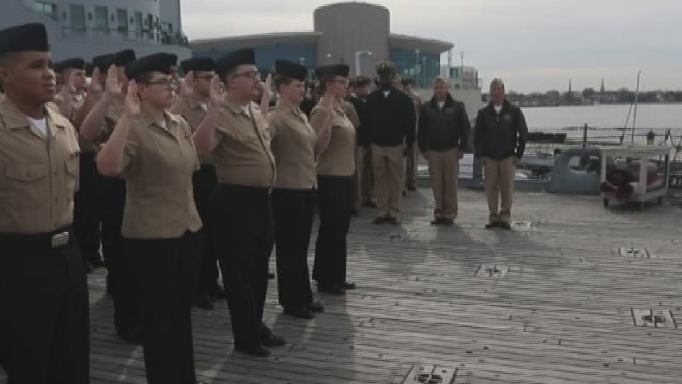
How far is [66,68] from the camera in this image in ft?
19.4

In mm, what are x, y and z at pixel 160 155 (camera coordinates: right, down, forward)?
(-941, -188, 3812)

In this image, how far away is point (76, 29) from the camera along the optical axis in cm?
3491

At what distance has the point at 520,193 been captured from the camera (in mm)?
12610

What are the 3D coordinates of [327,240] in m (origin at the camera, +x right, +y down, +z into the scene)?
(-0.11, 0.42, 6.26)

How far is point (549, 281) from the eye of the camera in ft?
21.2

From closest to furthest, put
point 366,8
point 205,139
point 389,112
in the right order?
point 205,139
point 389,112
point 366,8

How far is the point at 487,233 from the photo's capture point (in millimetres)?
8903

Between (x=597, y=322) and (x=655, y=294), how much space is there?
3.44 feet

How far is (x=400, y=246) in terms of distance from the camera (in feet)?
26.9

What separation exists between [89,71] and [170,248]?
4.30m

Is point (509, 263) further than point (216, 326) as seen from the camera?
Yes

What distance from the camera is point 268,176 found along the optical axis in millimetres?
4689

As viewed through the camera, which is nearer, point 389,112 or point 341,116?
point 341,116

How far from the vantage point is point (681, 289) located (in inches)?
242

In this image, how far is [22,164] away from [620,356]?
144 inches

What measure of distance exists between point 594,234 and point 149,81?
21.1 ft

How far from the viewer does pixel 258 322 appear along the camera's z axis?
4904 millimetres

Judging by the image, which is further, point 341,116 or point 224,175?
point 341,116

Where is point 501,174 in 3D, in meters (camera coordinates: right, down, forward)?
(2.09, -0.23, 9.28)

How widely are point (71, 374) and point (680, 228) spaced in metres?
8.11

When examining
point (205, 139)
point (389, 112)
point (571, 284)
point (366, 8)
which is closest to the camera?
point (205, 139)

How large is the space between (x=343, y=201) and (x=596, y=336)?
239cm
